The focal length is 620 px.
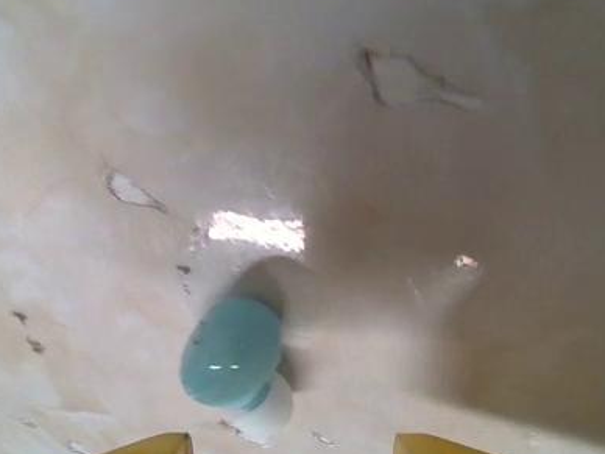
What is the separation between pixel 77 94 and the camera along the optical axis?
0.332 feet

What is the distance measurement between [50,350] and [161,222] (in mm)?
53

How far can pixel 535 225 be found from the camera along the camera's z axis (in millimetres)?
82

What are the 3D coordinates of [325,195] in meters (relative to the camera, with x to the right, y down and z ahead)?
(0.003, -0.005, 0.092)

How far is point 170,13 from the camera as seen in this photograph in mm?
88

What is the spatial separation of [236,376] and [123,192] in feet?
0.124

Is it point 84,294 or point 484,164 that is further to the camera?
point 84,294

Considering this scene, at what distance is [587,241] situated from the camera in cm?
8.1

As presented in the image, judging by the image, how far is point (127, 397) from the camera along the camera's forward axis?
0.440 ft

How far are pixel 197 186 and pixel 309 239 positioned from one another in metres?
0.021

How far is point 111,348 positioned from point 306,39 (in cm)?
8.0

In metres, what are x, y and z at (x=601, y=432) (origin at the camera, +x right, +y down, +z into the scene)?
(0.045, 0.031, 0.093)

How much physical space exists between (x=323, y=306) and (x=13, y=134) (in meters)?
0.065

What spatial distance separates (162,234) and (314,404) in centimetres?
4.2

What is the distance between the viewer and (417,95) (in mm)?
80

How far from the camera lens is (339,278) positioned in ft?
0.323

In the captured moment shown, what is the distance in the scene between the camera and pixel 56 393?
5.68 inches

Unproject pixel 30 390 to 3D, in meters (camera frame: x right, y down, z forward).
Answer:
(-0.067, 0.040, 0.148)

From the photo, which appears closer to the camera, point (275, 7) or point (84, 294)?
point (275, 7)

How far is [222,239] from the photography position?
104 mm

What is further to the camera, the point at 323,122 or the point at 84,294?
the point at 84,294

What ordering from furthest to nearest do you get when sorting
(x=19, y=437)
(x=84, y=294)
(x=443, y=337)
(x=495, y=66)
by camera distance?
(x=19, y=437) → (x=84, y=294) → (x=443, y=337) → (x=495, y=66)

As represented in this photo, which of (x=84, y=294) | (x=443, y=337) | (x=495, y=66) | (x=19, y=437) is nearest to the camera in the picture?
(x=495, y=66)
